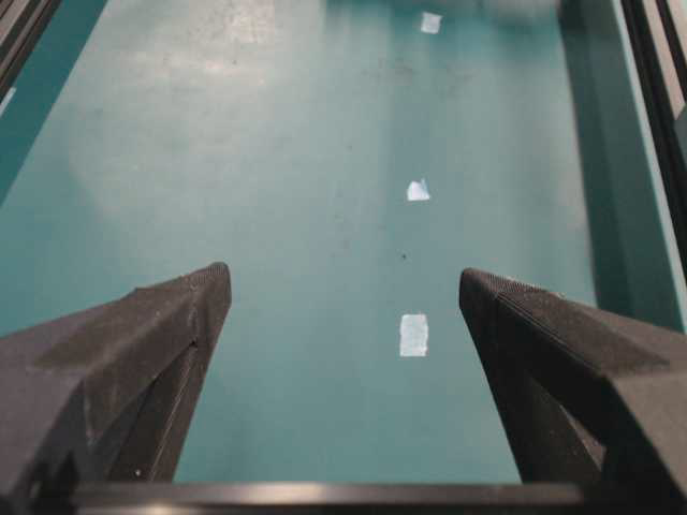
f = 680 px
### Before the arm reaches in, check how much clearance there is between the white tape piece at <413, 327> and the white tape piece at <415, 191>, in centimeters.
5.8cm

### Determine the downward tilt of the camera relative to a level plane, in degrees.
54 deg

